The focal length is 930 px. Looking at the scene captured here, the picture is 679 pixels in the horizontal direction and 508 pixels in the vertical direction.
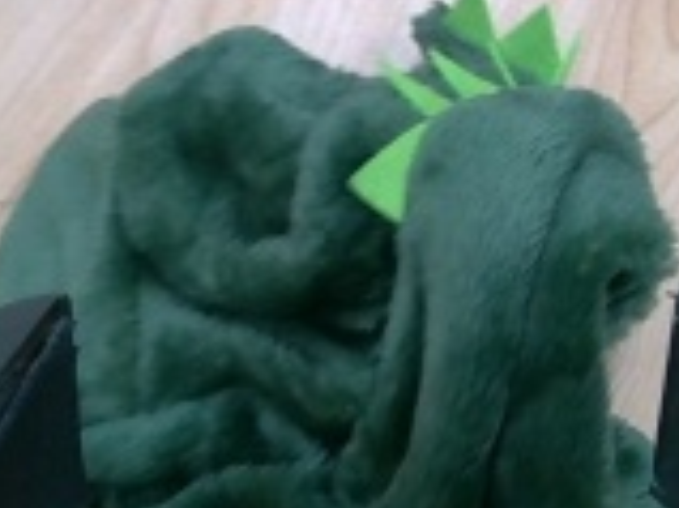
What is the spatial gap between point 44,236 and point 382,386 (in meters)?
0.103

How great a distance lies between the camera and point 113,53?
0.246 m

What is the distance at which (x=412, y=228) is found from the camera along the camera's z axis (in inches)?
5.15

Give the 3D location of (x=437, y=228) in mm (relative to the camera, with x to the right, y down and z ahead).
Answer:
(13, -3, 127)

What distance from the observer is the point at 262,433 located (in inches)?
6.44

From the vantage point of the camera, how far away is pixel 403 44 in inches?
9.76

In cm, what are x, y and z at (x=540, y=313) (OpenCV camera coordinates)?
(2.5, 0.8, 11.9)

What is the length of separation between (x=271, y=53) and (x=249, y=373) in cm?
6.2

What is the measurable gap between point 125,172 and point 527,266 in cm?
9.0

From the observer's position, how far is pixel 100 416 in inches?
6.84

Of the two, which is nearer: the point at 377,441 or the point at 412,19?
the point at 377,441

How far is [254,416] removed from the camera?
0.165 meters

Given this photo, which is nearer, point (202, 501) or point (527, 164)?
point (527, 164)

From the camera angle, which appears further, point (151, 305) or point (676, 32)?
point (676, 32)

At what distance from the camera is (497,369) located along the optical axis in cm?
11.8

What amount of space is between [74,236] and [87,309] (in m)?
0.019

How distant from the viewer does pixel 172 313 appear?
0.574 ft

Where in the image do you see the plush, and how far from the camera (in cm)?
(373, 433), 13.6 cm
